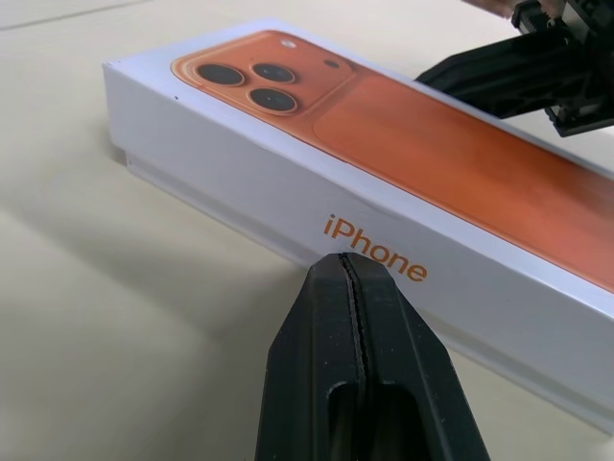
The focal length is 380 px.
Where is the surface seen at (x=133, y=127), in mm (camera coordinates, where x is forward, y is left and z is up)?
(110, 51, 30)

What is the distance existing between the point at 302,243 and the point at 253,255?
0.065 ft

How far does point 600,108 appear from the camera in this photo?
152mm

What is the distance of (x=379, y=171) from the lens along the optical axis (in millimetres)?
96

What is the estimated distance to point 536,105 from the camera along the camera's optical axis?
0.16 metres

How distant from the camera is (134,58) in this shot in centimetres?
10.9

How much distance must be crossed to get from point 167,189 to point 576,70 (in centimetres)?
15.8

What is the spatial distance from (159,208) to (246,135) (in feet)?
0.15

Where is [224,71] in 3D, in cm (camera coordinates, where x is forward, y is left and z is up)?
(11.6, 2.6, 4.9)

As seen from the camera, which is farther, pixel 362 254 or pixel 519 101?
pixel 519 101

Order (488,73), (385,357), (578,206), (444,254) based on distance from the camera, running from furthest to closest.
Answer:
1. (488,73)
2. (578,206)
3. (444,254)
4. (385,357)

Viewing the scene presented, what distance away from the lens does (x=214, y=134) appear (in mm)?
97

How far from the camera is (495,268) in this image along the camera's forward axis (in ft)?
0.28

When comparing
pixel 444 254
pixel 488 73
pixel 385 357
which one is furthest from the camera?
pixel 488 73

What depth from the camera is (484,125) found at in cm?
13.9

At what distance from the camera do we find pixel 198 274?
0.353ft

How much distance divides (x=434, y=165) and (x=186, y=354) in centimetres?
8.2

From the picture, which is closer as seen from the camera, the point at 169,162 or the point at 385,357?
the point at 385,357

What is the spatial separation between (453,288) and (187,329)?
0.07m

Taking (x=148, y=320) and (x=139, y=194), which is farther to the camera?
(x=139, y=194)

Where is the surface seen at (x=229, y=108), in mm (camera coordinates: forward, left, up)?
(101, 21, 33)

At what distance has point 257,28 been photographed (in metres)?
0.15

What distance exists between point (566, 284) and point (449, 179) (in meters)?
0.04
